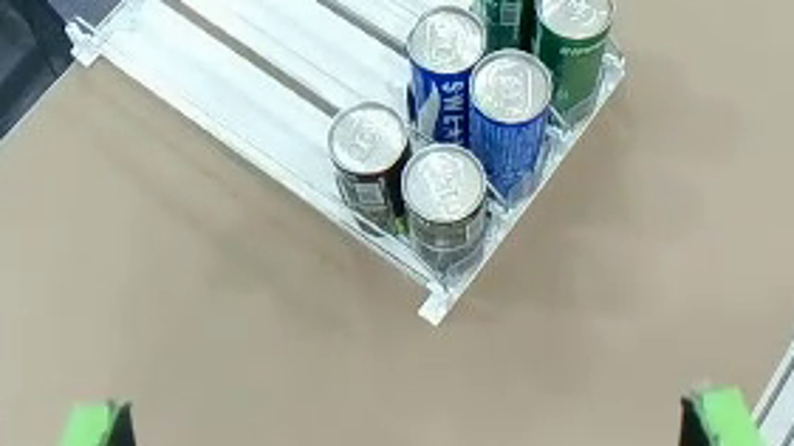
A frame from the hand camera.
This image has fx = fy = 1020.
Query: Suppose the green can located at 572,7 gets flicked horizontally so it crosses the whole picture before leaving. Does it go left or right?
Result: Left.
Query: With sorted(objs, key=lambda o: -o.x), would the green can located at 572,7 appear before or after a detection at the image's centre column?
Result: Before.
